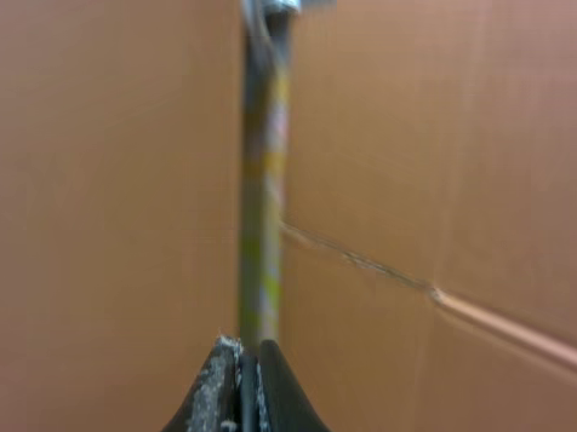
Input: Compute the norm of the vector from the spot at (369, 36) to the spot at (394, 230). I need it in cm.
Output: 19.0
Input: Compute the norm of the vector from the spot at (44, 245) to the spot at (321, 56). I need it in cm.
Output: 33.9
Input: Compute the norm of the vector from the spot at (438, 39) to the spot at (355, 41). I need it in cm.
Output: 8.4
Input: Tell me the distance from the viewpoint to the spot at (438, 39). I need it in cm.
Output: 34.1
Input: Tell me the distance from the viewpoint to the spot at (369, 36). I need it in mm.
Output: 385
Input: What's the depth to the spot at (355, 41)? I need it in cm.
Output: 39.5
